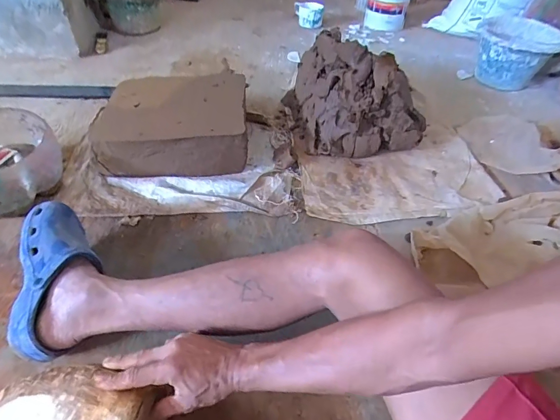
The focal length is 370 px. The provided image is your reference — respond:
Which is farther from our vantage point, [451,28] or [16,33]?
[451,28]

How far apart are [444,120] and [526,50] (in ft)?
1.055

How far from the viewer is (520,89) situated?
1.141 meters

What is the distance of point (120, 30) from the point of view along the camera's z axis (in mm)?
1378

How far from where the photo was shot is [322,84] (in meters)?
0.890

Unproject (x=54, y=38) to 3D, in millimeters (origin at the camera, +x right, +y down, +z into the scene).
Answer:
(-737, -562, 1196)

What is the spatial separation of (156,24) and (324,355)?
4.639ft

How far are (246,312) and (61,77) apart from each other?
1140 mm

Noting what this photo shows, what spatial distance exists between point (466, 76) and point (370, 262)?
3.403 feet

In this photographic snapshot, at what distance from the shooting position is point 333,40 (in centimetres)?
86.2

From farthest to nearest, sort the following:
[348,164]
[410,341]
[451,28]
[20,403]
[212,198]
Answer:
[451,28], [348,164], [212,198], [20,403], [410,341]

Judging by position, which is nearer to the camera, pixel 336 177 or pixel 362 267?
pixel 362 267

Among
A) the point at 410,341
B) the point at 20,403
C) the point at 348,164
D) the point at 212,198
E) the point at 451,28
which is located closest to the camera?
the point at 410,341

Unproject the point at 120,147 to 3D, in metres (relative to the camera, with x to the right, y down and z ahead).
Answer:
(-0.331, -0.130, 0.757)

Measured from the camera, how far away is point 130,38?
52.09 inches

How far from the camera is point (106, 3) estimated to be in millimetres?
1310

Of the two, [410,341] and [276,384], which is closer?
[410,341]

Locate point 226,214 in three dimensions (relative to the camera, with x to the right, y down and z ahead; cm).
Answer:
(-11.3, 0.9, 77.6)

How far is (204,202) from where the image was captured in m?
0.783

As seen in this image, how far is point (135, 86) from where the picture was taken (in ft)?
2.816

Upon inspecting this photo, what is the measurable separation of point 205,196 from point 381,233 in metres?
0.382

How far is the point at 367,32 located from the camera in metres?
1.536

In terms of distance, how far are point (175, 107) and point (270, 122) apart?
263 millimetres
